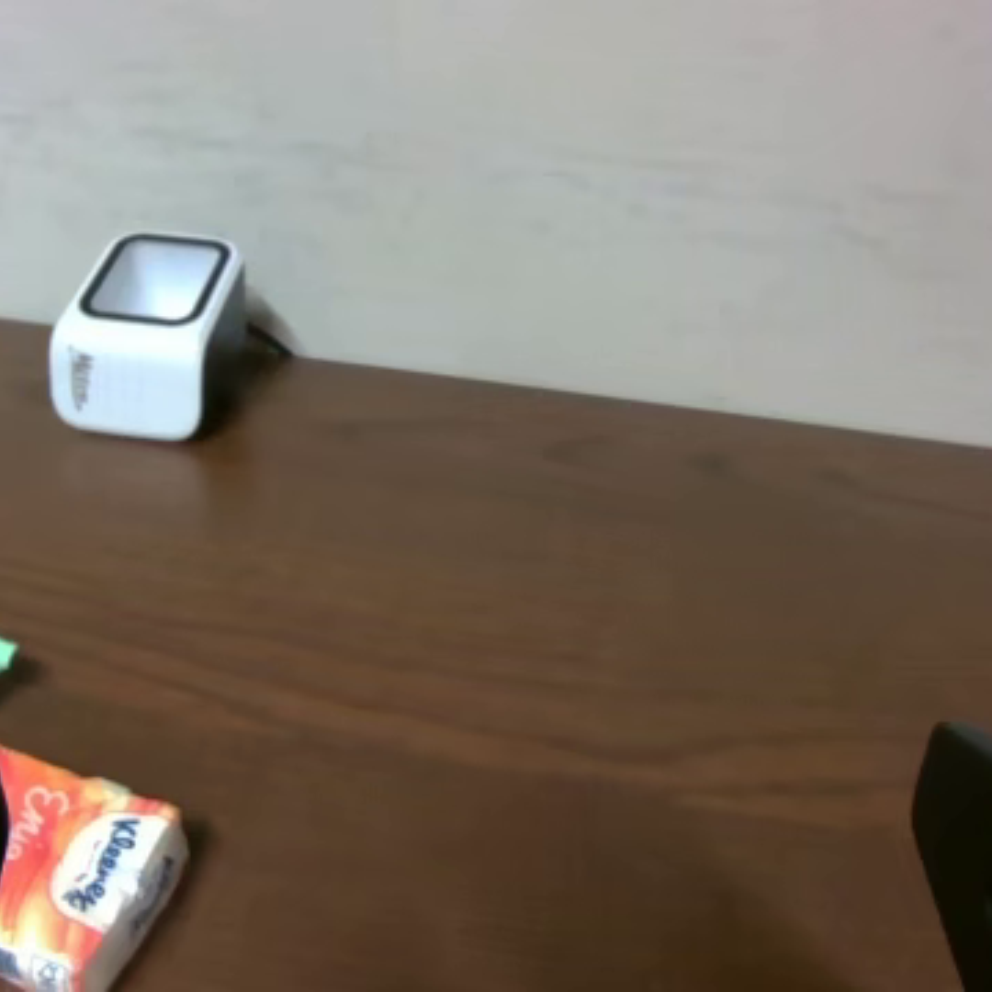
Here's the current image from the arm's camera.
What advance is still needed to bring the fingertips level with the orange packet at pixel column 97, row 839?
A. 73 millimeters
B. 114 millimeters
B.
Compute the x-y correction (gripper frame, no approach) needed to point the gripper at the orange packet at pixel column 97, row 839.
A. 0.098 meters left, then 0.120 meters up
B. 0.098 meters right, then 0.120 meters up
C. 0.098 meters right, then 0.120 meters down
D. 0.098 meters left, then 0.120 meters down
D.
